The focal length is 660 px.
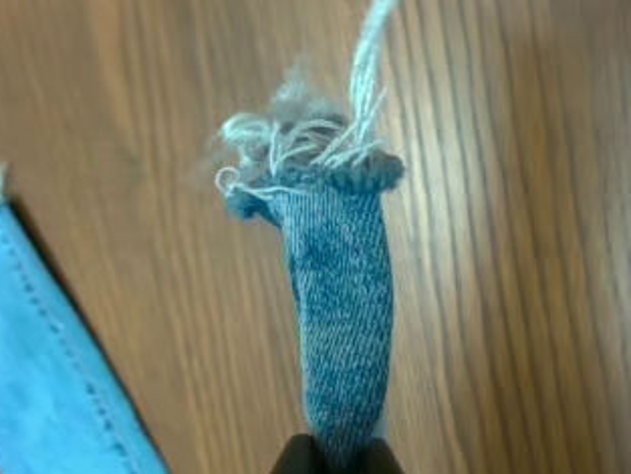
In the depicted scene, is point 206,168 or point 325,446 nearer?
point 325,446

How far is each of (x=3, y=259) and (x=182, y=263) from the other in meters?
0.144

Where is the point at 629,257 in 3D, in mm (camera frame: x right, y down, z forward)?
(137, 9, 280)

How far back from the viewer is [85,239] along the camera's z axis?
0.411 meters

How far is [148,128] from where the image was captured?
0.369m

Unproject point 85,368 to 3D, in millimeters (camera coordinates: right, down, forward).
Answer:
(-152, 87, 437)

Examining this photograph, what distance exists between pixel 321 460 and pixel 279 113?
0.265 metres

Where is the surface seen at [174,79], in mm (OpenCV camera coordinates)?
(-76, -85, 353)

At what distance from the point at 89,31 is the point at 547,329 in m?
0.291

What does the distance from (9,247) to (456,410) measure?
30.6 cm

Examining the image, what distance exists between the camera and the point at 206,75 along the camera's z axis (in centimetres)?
34.4

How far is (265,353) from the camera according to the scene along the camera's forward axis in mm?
377

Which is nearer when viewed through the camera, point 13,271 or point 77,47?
point 77,47

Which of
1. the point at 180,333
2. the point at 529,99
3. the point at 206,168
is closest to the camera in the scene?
the point at 529,99

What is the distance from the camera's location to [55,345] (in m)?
0.442

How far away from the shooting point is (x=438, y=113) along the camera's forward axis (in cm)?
29.9

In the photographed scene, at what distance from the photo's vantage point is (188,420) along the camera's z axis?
1.362 feet

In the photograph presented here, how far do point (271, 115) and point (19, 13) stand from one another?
17.4 cm

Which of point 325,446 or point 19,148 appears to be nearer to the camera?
point 325,446

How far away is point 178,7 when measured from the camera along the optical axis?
1.116 feet

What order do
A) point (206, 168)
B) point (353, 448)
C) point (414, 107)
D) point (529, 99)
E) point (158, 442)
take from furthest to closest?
point (158, 442)
point (206, 168)
point (414, 107)
point (529, 99)
point (353, 448)

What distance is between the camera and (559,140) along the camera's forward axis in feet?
0.917

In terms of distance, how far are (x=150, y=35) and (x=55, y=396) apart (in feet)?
0.843
